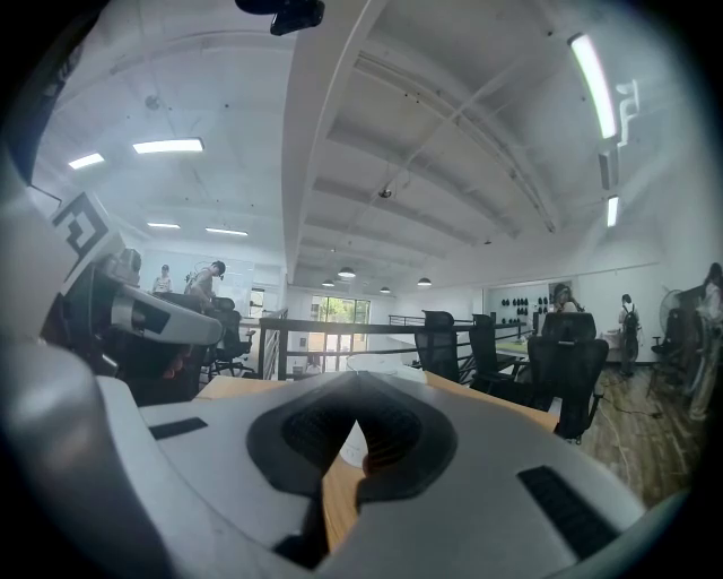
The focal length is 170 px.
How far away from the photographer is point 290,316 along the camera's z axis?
577.8cm

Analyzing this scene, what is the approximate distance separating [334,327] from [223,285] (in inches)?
217.37

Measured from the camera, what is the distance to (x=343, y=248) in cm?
595.1

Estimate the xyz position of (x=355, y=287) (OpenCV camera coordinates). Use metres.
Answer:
(-0.267, 0.032, 6.444)

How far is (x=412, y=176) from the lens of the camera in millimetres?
2701

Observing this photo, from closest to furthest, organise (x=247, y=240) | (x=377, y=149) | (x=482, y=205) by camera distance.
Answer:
1. (x=377, y=149)
2. (x=482, y=205)
3. (x=247, y=240)

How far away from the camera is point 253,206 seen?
3991 mm

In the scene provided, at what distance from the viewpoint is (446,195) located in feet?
10.563

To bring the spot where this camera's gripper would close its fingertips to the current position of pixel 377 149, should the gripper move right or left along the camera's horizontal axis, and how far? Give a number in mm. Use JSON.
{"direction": "right", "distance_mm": 251}

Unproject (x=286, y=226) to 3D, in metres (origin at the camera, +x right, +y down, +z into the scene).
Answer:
(-1.046, -0.831, 2.159)

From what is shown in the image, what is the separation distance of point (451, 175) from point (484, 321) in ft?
8.771

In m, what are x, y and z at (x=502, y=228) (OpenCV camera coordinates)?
(3.714, -1.540, 3.639)

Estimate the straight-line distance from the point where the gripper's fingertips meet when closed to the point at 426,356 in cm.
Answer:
137.1

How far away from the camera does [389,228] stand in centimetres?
505.0

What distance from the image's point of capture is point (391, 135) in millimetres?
2010

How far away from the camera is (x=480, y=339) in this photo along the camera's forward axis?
1.492 m

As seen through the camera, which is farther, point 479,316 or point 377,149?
point 377,149

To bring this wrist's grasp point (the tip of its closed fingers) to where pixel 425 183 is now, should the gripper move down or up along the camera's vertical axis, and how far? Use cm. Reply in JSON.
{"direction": "up", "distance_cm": 213.6}

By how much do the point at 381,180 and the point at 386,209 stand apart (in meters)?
0.856

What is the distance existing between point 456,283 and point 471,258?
102.7 centimetres

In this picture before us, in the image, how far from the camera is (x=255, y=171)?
2734mm

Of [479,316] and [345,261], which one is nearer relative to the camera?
[479,316]

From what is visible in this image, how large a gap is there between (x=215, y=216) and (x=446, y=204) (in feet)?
21.749

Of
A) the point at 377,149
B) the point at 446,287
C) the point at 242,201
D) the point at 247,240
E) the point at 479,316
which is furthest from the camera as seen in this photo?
the point at 446,287

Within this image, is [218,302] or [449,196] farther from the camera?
[449,196]

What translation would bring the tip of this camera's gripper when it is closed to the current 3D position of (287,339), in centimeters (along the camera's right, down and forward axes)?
(-52.7, 32.5, 102.2)

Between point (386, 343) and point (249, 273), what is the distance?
21.184 ft
